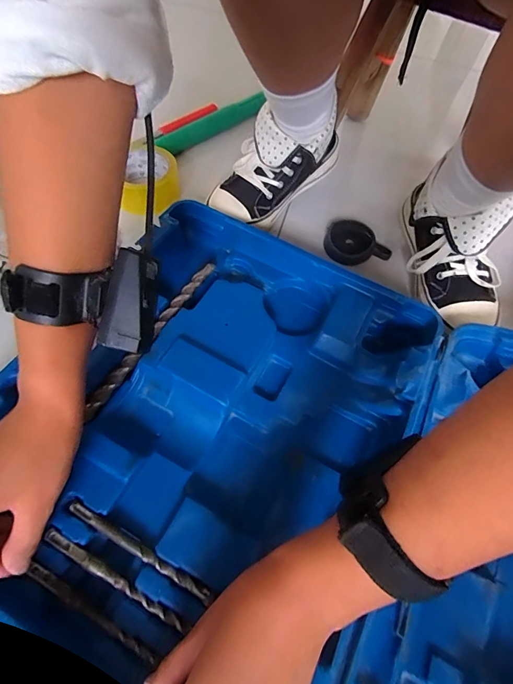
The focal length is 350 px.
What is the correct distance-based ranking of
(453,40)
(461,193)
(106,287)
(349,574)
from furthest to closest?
(453,40)
(461,193)
(106,287)
(349,574)

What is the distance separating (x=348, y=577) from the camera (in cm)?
18.9

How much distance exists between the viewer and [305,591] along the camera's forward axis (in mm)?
202

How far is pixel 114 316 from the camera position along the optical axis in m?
0.236

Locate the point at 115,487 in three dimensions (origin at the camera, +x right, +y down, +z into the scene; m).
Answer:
(-0.124, 0.129, 0.307)

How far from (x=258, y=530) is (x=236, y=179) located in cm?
43.3

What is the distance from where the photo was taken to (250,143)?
0.478 m

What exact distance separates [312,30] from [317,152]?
0.648 ft

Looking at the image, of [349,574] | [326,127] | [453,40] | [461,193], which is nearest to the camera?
[349,574]

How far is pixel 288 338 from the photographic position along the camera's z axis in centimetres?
40.7

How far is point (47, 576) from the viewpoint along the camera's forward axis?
27.1cm

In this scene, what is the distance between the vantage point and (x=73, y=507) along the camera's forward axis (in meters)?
0.293

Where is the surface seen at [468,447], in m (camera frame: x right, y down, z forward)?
(0.099, 0.049, 0.163)

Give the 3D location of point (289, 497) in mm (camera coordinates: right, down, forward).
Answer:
(31, 147, 328)

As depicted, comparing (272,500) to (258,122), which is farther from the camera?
(258,122)

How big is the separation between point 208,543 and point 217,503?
34 mm

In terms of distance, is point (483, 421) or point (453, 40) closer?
point (483, 421)

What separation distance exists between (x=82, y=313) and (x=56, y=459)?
10.7 cm

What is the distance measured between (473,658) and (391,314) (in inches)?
12.27

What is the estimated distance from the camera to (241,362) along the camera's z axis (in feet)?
1.210

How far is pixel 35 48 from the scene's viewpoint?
16.3 cm

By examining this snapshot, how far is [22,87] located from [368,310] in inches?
13.76
